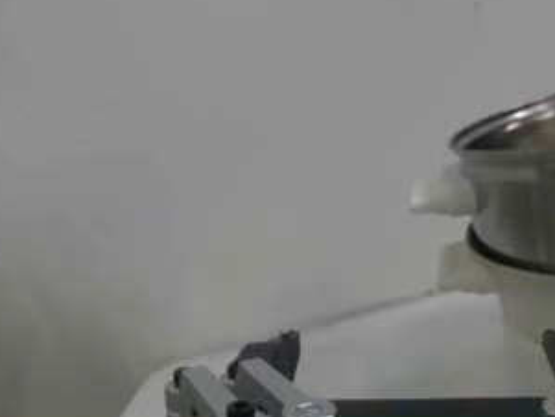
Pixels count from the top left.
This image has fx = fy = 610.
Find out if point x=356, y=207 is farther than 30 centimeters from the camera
yes

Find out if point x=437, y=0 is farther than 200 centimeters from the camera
no

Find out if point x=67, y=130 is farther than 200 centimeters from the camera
no

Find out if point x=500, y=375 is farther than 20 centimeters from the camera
yes

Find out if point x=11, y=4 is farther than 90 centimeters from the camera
no

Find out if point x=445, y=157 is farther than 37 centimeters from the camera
yes

